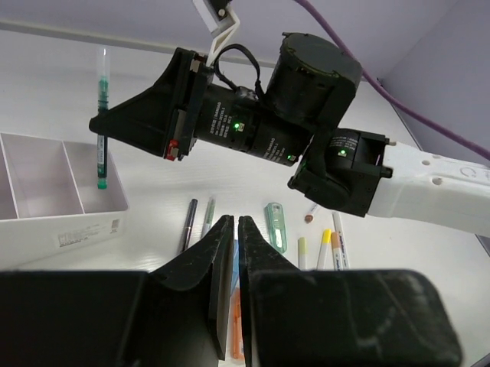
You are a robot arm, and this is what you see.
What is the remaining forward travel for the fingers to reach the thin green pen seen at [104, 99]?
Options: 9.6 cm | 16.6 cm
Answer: 16.6 cm
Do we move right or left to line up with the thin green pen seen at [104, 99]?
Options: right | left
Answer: left
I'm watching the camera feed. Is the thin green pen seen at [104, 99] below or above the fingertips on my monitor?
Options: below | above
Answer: above
